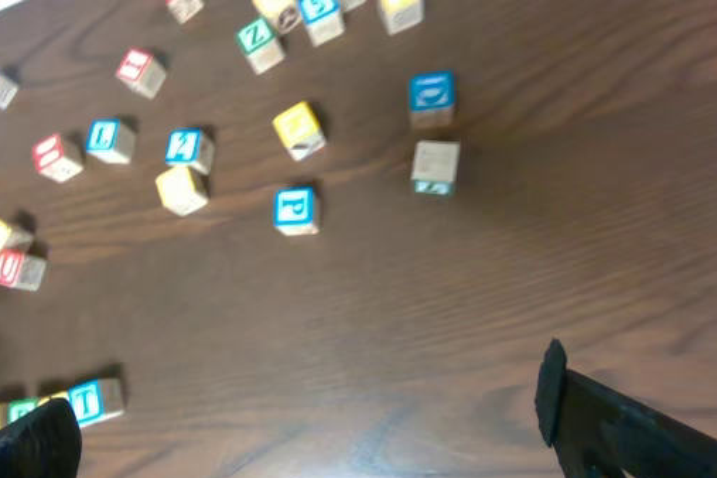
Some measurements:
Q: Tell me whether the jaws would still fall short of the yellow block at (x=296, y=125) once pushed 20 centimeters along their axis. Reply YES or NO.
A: YES.
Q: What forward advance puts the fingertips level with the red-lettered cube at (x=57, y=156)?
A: 36.2 centimeters.
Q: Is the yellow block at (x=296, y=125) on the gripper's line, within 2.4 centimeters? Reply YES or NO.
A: YES.
